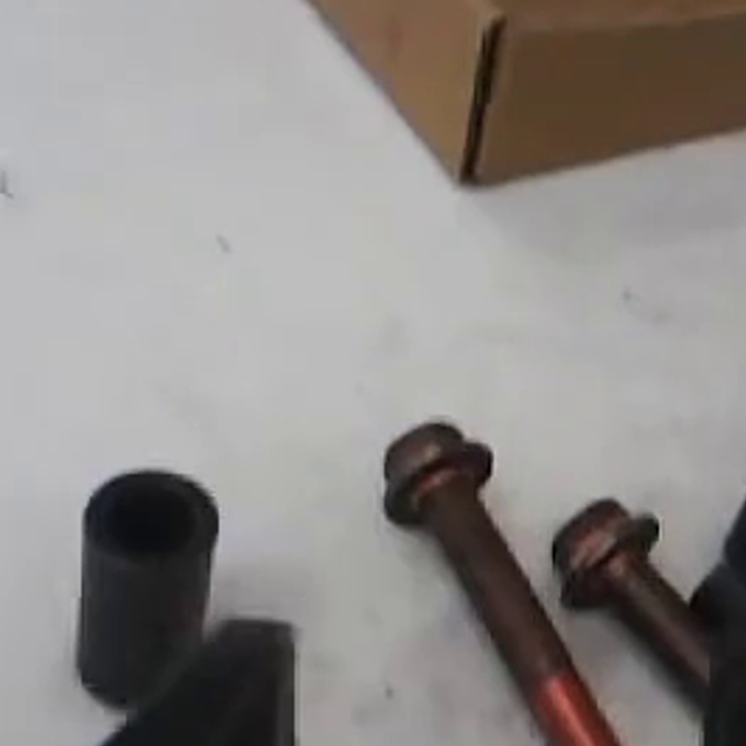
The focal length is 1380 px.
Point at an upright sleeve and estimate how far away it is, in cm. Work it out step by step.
Position in the image: (144, 576)
Edges: (81, 587), (207, 593)
Size in the image = sqrt((207 - 81)^2 + (593 - 587)^2) = 126 px
Physical size: about 1.6 cm
Distance = focal length * physical size / size in the image = 1380 * 1.6 / 126 = 17.5 cm
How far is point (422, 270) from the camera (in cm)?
27.6
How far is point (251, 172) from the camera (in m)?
0.289
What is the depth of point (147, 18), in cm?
32.5
